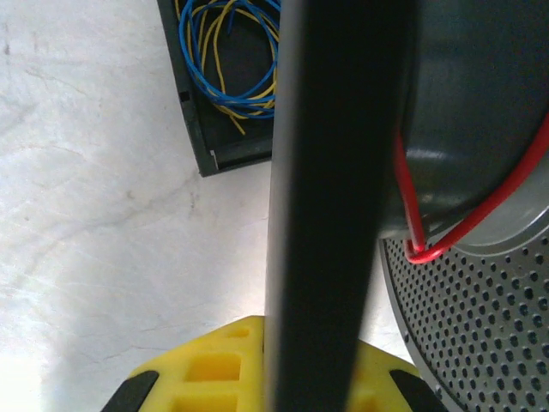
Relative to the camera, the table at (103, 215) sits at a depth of 30.5 cm.
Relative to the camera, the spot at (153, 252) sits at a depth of 31.5 cm.
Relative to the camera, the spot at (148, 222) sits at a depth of 31.2 cm.
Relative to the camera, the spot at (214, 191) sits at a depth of 32.1 cm.
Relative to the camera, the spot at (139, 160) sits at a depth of 30.9 cm.
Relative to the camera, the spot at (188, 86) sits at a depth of 23.6 cm.
